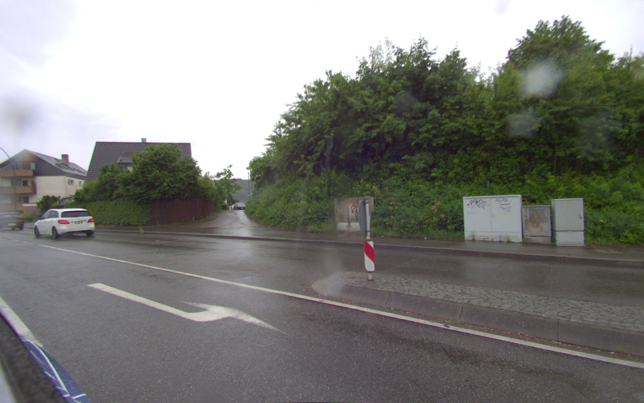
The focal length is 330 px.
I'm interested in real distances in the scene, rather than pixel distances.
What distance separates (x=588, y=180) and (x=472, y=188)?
402 centimetres

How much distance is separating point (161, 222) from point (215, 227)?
4.67 metres

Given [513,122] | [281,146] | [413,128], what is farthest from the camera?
[281,146]

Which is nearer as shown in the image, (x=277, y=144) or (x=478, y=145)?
(x=478, y=145)

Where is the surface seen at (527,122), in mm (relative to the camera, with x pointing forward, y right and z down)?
(13346, 8404, -3029)

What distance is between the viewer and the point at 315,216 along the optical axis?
16280 millimetres

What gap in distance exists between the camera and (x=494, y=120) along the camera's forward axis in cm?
1408

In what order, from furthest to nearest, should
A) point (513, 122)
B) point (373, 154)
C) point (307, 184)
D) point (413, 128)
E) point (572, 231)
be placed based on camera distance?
point (307, 184) > point (373, 154) > point (413, 128) > point (513, 122) > point (572, 231)

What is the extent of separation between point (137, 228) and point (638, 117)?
27.1 m

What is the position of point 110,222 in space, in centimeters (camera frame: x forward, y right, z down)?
(2429, -1499, 159)

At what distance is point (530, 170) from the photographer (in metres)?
15.2

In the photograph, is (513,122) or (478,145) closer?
(513,122)

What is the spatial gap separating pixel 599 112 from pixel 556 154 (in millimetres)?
2030

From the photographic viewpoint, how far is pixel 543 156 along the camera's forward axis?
13773 mm

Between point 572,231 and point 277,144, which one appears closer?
point 572,231

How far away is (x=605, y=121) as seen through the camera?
12417mm

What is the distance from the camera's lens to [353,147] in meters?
17.2

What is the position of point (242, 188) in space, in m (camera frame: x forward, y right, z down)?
(48.19, -10.73, -1.65)

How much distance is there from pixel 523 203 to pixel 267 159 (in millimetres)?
25057

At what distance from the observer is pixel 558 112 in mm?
13320

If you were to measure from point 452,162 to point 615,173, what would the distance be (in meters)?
6.02

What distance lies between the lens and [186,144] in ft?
137

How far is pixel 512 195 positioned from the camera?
12693mm
